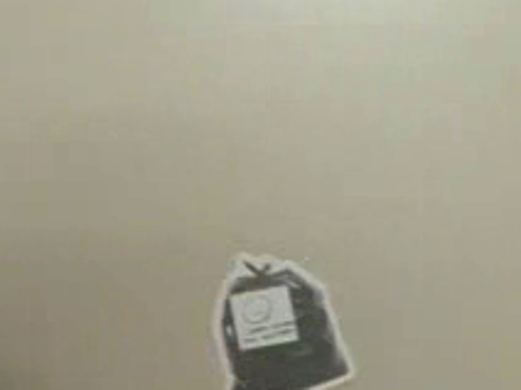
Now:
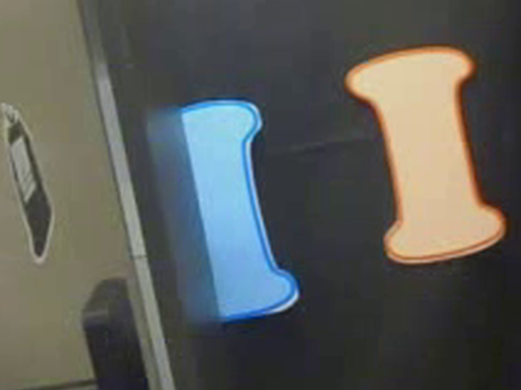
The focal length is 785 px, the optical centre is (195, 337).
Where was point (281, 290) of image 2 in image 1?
out of view
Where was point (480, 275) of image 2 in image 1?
out of view
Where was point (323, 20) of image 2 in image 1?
out of view
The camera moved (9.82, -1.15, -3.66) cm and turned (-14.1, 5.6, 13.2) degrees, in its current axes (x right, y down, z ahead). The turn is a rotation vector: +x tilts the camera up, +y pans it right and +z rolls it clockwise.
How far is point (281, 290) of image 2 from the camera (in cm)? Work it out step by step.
Same point in image 1: out of view, so can't triangulate
Estimated depth ≈ 96.7 cm
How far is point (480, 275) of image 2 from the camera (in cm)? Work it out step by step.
Same point in image 1: out of view, so can't triangulate
Estimated depth ≈ 98.5 cm
